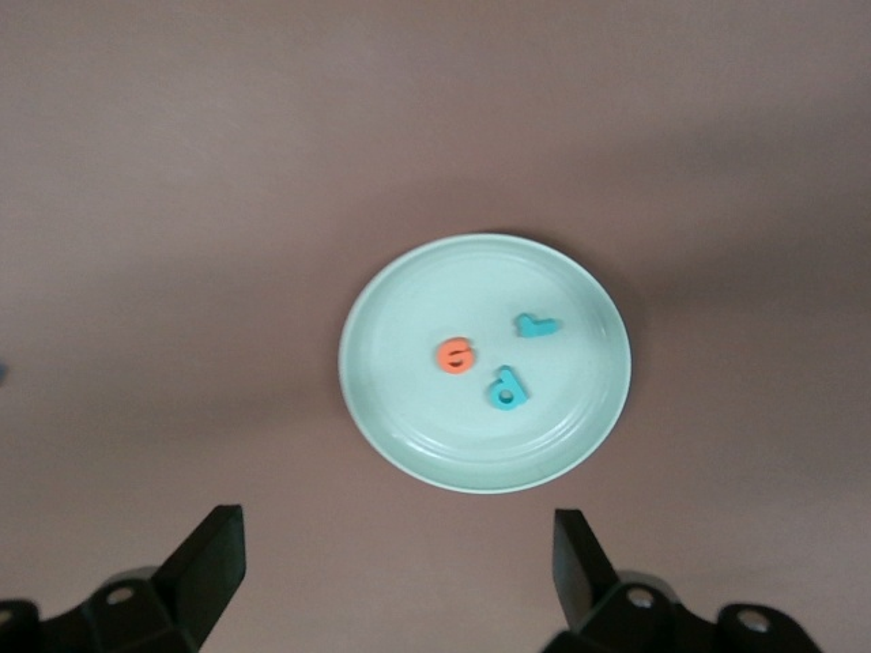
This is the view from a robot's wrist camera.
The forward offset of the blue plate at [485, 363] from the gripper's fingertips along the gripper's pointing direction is 0.218 meters.
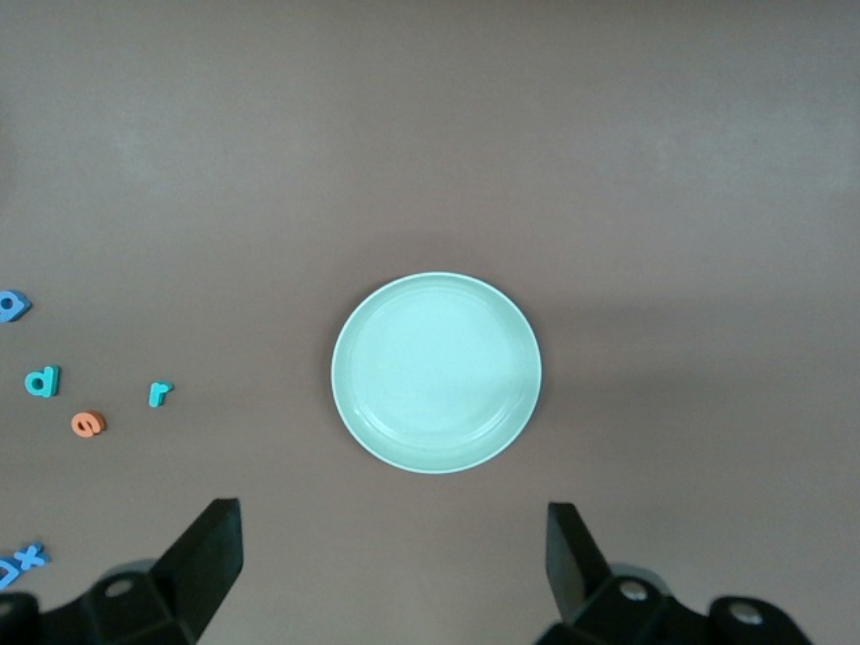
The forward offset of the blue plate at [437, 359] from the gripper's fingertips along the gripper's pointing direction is 0.342 meters.
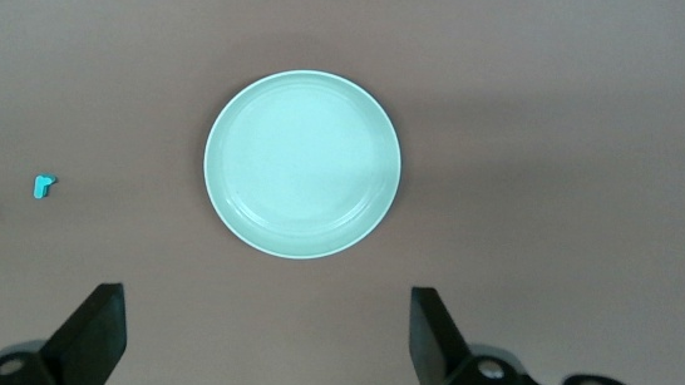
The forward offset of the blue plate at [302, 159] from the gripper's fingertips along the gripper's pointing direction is 0.342 meters.
